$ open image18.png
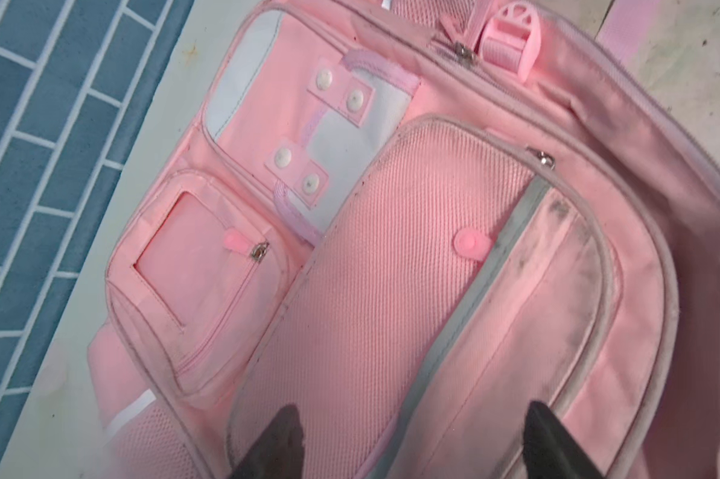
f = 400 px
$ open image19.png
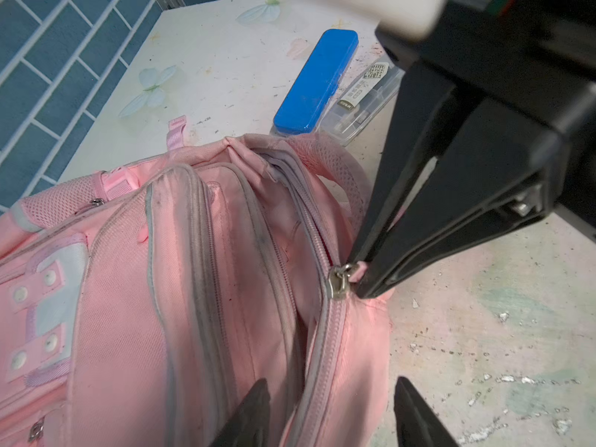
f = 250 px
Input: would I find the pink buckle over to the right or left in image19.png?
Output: Left
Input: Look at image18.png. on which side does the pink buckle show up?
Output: Right
